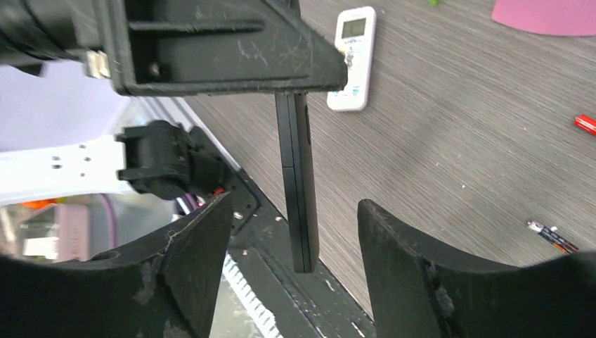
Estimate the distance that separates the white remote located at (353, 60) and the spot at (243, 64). 28.4 cm
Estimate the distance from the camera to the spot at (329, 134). 39.7 cm
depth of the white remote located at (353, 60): 37.2 cm
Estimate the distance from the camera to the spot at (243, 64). 11.9 cm
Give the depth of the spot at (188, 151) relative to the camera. 40.4 cm
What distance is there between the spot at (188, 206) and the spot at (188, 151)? 13.4 cm
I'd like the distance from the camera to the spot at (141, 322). 6.4 cm
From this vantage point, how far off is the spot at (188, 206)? 50.1 cm
